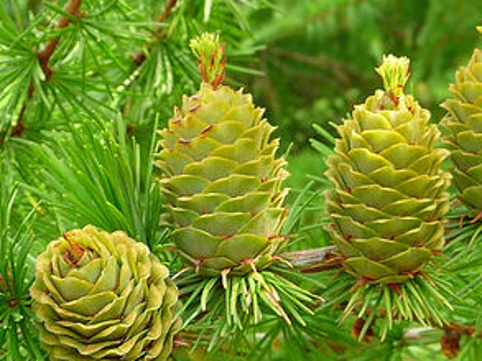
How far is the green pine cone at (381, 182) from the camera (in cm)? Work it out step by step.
Edge pixels: (389, 54), (389, 283)
True span ≈ 4.3 cm
Span in the image = 283 - 54 = 229 px
Focal length ≈ 2020 px
Depth = focal length · true span / span in the image = 2020 · 4.3 / 229 = 37.9 cm
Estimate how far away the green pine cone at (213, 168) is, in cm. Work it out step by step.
Edge pixels: (203, 32), (236, 273)
True span ≈ 4.5 cm
Span in the image = √((236 - 203)² + (273 - 32)²) = 243 px
Depth = focal length · true span / span in the image = 2020 · 4.5 / 243 = 37.4 cm
